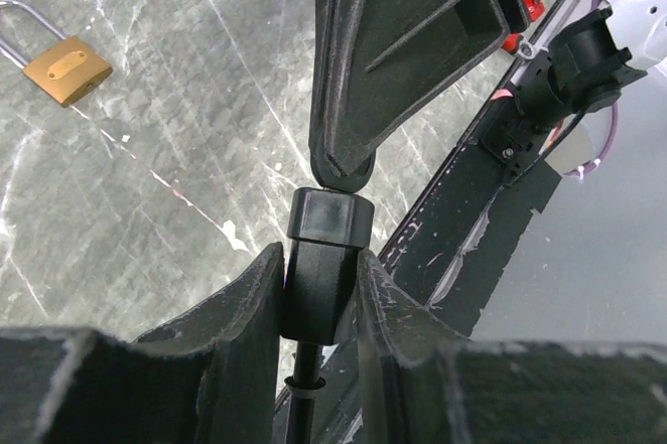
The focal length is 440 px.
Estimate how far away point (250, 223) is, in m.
0.41
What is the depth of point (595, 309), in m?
0.50
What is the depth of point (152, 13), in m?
0.44
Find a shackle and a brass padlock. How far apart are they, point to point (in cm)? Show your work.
Shackle: pixel (5, 3), depth ≈ 39.8 cm
Brass padlock: pixel (68, 70), depth ≈ 38.5 cm
Gap across the image ≈ 9.4 cm
Depth gap = 39.8 - 38.5 = 1.3 cm
Distance = sqrt(gap across the image^2 + depth gap^2) = sqrt(9.4^2 + 1.3^2) = 9.5 cm
